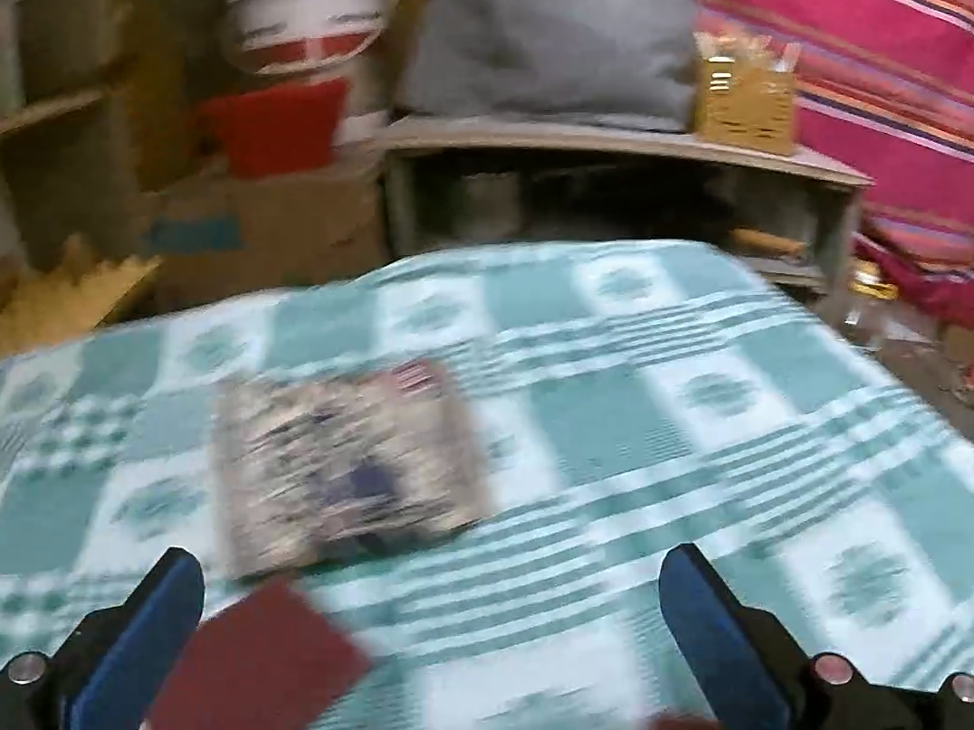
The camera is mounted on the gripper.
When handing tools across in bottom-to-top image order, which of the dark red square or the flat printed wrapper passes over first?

the dark red square

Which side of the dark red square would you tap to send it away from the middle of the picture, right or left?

right

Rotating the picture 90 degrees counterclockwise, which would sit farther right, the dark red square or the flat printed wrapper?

the dark red square

